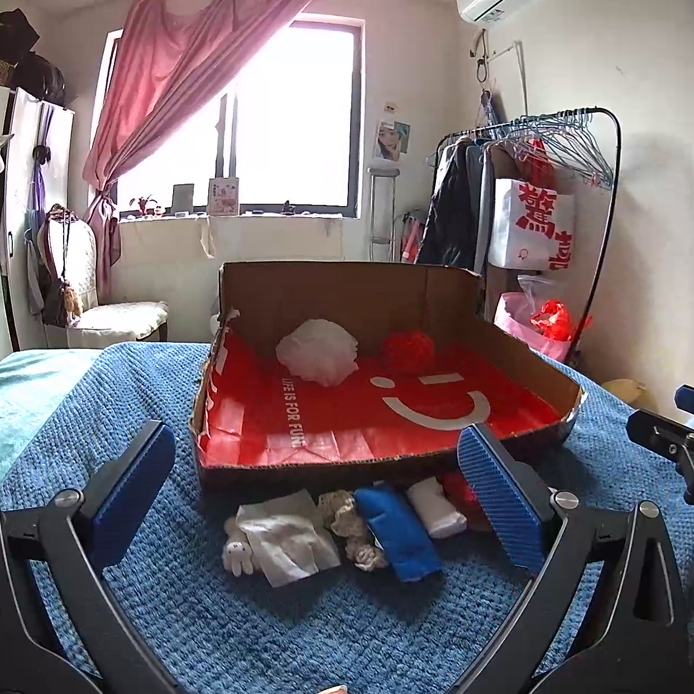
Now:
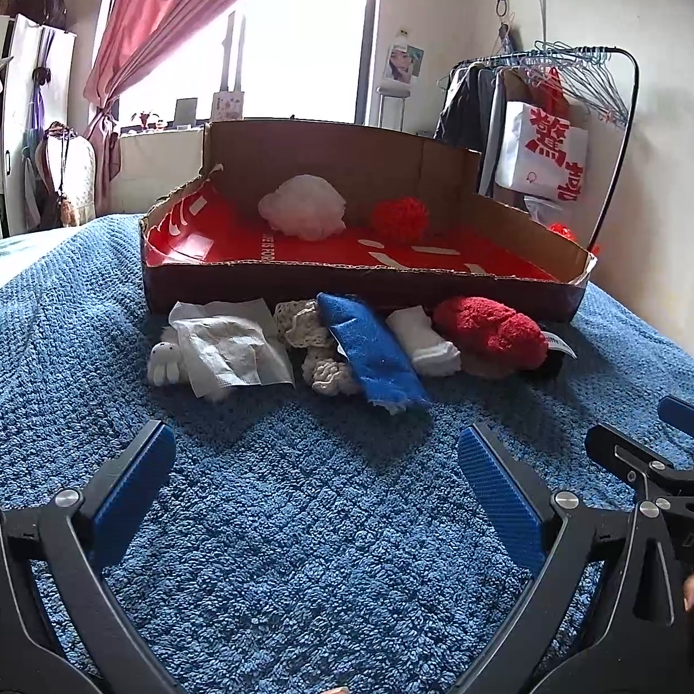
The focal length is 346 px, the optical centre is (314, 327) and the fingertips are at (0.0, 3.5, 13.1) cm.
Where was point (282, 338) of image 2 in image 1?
[328, 528]
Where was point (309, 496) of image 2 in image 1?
[363, 646]
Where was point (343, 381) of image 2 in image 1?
[379, 563]
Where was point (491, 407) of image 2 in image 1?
[488, 557]
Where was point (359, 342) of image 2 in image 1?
[391, 536]
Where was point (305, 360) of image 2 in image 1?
[347, 543]
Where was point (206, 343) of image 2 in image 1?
[273, 546]
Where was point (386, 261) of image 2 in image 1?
[398, 408]
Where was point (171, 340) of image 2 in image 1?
[241, 539]
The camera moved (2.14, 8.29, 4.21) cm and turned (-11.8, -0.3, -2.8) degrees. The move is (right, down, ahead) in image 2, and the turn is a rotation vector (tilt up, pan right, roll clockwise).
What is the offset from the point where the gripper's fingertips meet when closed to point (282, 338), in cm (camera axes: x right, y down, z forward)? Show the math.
Match in image 1: (328, 528)
Lens distortion: too large to triangulate
Estimated depth ≈ 18.6 cm
Right of the camera = (x − centre x) × depth ÷ focal length = (282 − 314) × 18.6 ÷ 346 = -1.7 cm
Down from the camera = (y − centre y) × depth ÷ focal length = (338 − 327) × 18.6 ÷ 346 = 0.6 cm
Offset = (right, down, depth) − fingertips = (-1.7, 0.6, 18.6) − (0.0, 3.5, 13.1) = (-1.7, -2.9, 5.5) cm
Between the fingers? no
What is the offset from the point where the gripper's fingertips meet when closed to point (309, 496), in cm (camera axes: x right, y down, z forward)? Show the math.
Match in image 1: (363, 646)
Lens distortion: too large to triangulate
Estimated depth ≈ 11.4 cm
Right of the camera ≈ -0.2 cm
Down from the camera ≈ 6.1 cm
Offset = (right, down, depth) − fingertips = (-0.2, 6.1, 11.4) − (0.0, 3.5, 13.1) = (-0.2, 2.6, -1.7) cm
Between the fingers? no
